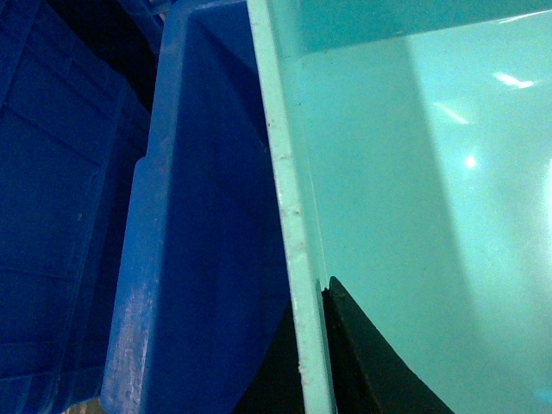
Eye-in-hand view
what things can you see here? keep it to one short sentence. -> there are blue plastic bins, a pale green plastic container and the dark tips of a gripper.
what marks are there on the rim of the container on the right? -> small scuffs and dark specks
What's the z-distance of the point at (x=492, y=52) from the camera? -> 16.0 cm.
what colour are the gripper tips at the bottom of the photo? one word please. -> black
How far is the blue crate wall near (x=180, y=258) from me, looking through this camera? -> 17.9 cm.
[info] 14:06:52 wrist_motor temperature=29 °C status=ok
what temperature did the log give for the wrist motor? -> the wrist motor was at 29 °c.
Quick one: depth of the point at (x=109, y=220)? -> 41.8 cm.
